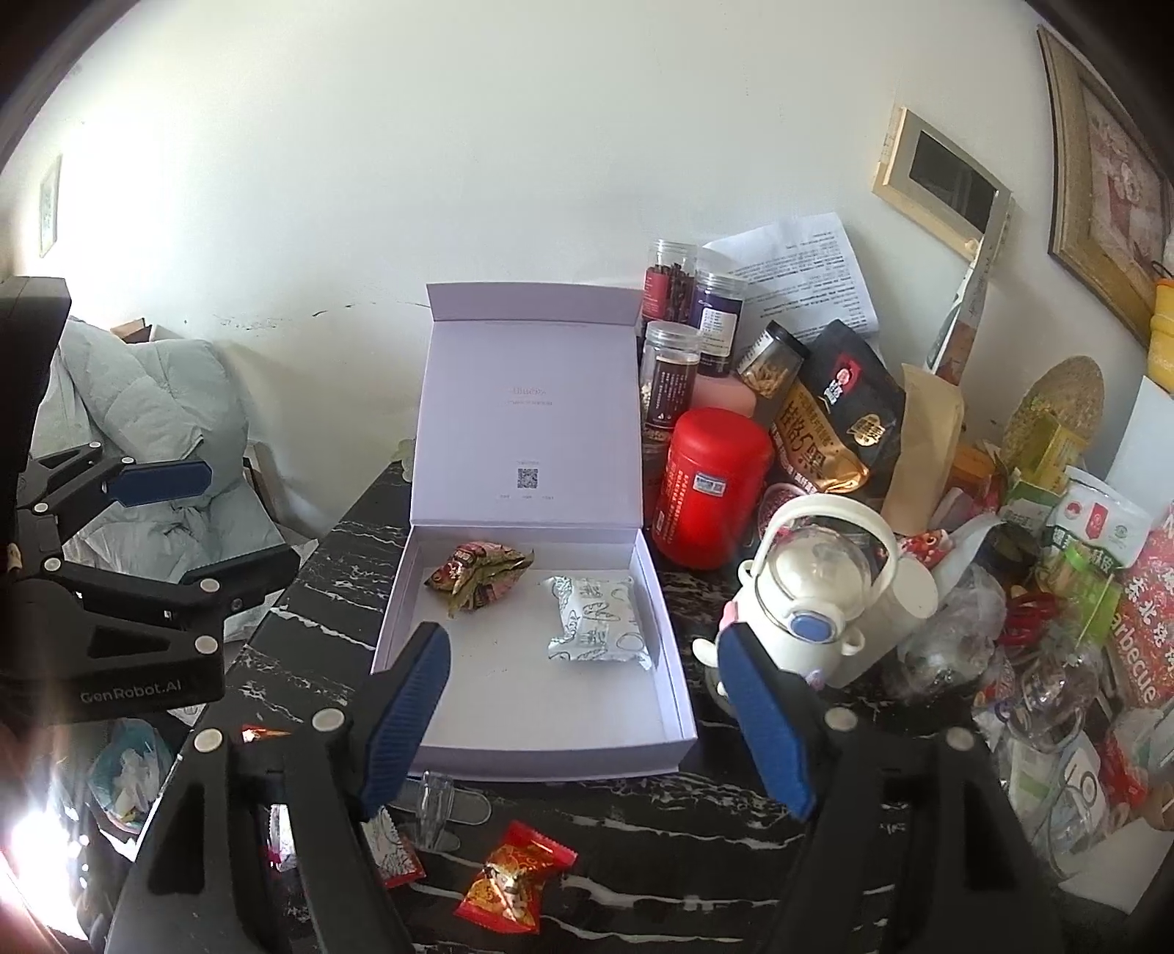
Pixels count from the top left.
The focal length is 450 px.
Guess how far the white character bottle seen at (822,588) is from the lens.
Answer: 24.7cm
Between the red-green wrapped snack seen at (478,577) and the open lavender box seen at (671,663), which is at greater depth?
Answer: the red-green wrapped snack
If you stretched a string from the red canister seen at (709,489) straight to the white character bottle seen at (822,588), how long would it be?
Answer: 18.3cm
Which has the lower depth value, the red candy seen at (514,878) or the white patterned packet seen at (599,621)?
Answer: the red candy
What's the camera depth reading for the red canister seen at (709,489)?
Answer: 41.5cm
